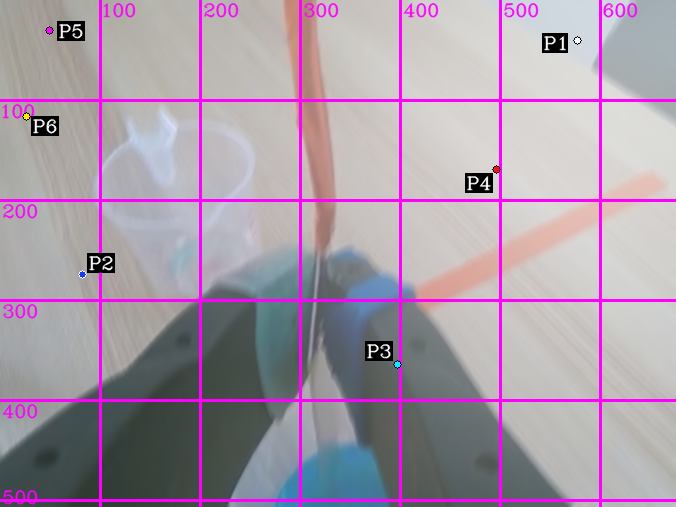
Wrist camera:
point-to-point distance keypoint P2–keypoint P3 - 38.9 centimeters.
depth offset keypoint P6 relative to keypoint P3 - 47.3 centimeters.
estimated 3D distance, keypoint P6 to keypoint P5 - 15.6 centimeters.
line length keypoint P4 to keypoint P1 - 60.1 centimeters.
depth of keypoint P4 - 46.2 centimeters.
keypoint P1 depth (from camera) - 93.0 centimeters.
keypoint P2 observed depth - 42.6 centimeters.
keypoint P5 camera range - 65.9 centimeters.
